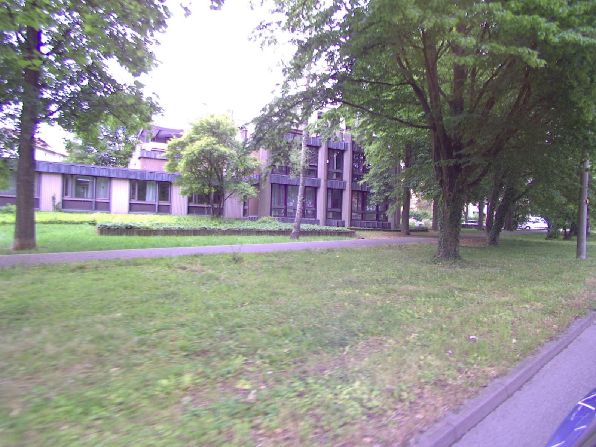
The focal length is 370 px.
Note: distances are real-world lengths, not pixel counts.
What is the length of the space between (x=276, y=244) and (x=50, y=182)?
1879 centimetres

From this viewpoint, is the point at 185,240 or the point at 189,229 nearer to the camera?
the point at 185,240

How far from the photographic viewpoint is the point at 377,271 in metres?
10.1

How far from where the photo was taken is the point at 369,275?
9.26m

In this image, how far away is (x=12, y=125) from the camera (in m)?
14.7

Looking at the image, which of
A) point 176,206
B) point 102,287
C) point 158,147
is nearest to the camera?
point 102,287

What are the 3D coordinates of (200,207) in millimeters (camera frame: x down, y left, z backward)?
(-1274, 8033, -30337)

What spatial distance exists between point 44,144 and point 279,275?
27.5ft

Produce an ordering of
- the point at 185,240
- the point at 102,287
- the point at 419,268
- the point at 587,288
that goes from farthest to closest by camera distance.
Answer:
the point at 185,240, the point at 419,268, the point at 587,288, the point at 102,287

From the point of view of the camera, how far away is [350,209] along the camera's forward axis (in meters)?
30.9

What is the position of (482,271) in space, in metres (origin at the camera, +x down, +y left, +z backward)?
(1.26, -4.99, -10.16)

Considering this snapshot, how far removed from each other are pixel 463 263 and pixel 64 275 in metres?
10.9

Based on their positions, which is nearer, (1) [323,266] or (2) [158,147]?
(1) [323,266]

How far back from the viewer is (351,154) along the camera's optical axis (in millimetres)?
30900

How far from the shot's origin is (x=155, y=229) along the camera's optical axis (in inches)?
758

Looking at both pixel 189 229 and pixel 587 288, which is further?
pixel 189 229

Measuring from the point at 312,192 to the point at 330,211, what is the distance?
7.29 ft

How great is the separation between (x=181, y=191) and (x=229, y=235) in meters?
5.59

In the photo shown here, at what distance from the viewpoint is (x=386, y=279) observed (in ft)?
28.9

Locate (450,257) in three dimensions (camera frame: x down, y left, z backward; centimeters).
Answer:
(108, -502, -1234)

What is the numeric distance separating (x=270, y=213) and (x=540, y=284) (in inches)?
839

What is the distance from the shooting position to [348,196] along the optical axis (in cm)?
3093

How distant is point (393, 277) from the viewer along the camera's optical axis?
879 cm
